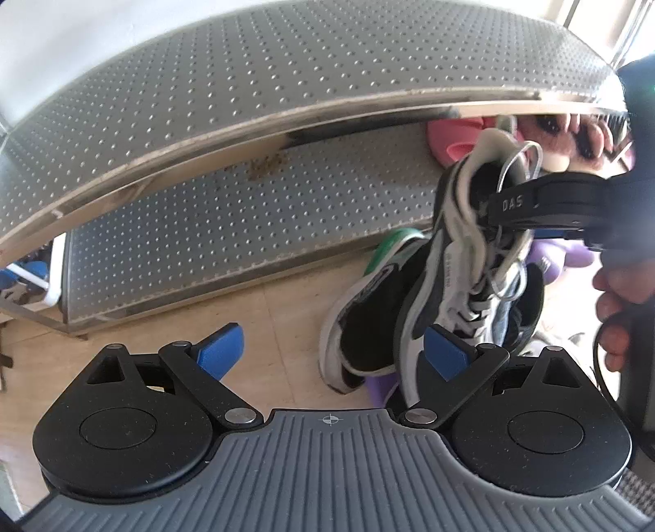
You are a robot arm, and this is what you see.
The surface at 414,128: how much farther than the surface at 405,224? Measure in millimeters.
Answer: 89 mm
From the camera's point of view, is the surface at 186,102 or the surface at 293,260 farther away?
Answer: the surface at 293,260
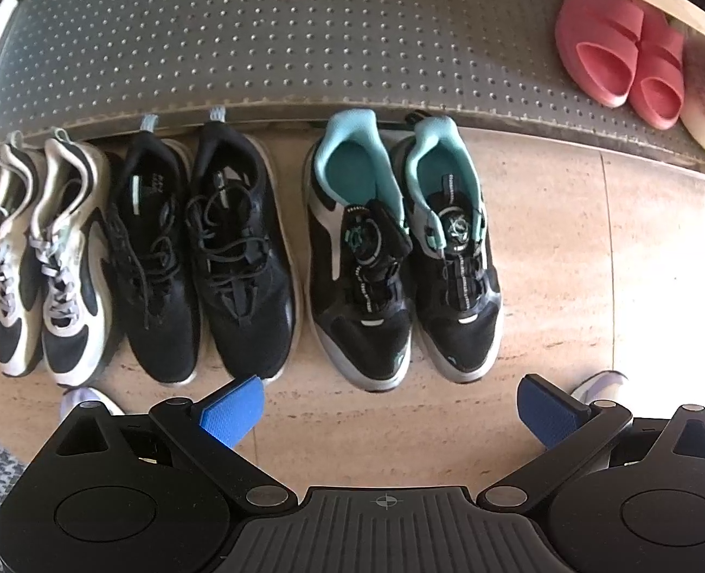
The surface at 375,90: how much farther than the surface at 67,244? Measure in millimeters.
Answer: 62 mm
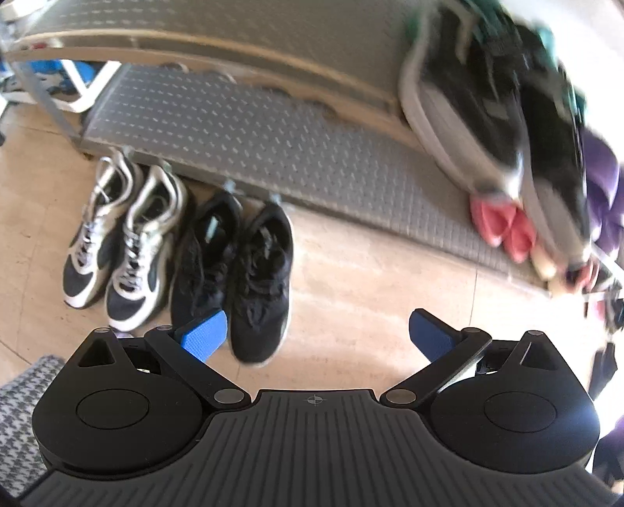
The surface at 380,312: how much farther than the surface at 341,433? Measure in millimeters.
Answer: 459 mm
